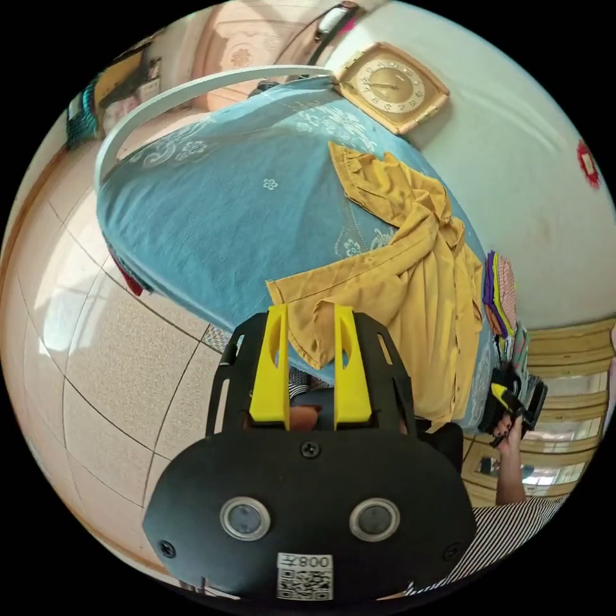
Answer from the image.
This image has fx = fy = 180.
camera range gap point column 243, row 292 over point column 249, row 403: 14.2 cm
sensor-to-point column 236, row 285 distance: 20.2 cm
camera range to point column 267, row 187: 22.6 cm
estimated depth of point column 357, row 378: 7.4 cm
